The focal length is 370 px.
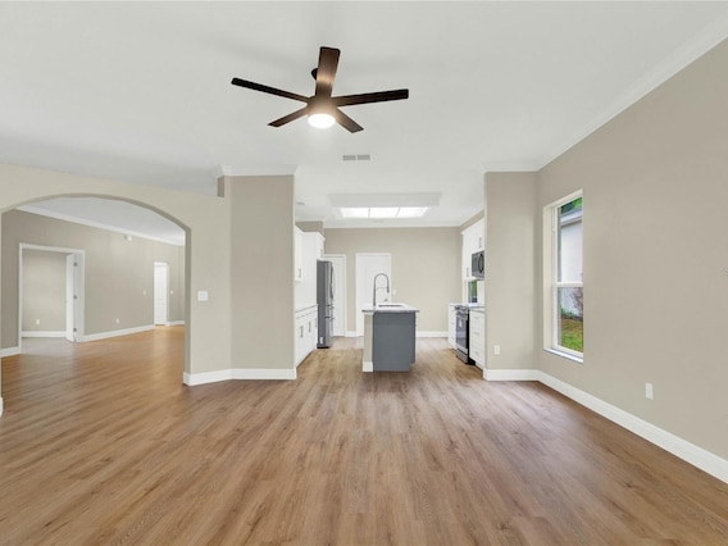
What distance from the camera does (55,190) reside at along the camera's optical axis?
374 cm

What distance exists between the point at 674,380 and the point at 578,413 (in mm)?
1076

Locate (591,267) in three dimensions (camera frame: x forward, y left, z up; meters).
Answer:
(3.72, -2.28, 0.06)

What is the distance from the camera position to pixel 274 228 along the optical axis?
488 centimetres

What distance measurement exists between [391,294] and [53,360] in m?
6.89

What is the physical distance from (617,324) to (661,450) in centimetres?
103

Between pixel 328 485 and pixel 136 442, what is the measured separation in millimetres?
1715

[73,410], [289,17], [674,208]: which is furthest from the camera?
[73,410]

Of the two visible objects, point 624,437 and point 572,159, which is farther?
point 572,159

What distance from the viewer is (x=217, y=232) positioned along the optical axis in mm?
4815

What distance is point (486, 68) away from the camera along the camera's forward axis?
2770mm

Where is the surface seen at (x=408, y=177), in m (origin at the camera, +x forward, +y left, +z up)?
(5.49, -0.65, 1.43)

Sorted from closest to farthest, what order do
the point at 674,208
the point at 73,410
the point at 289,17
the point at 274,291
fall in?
the point at 289,17 → the point at 674,208 → the point at 73,410 → the point at 274,291

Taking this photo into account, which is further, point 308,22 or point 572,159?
point 572,159

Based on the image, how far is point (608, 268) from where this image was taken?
11.3ft

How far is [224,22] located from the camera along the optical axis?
2.26 metres

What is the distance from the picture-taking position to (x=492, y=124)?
3738 millimetres

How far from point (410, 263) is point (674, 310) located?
22.2 feet

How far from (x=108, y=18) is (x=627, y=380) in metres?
4.67

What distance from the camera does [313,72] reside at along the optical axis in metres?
2.74

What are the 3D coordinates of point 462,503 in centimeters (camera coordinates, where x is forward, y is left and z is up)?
(208, -55, -130)

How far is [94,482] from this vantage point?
2.28 metres

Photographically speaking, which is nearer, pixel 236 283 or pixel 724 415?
pixel 724 415
